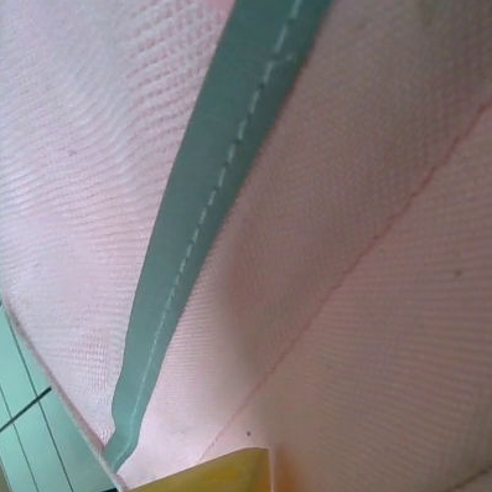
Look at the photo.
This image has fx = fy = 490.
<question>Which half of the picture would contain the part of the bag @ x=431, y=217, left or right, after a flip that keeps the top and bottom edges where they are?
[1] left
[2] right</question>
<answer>[1]</answer>
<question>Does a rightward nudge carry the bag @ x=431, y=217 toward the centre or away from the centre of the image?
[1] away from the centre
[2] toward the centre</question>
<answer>[1]</answer>
